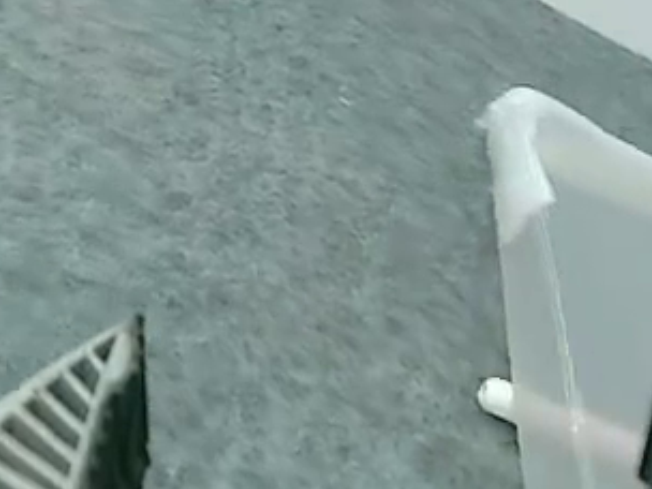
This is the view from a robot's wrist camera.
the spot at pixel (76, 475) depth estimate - 3.7 inches.
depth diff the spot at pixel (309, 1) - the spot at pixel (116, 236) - 4.7 inches.
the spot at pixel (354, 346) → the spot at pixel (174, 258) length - 2.5 inches.
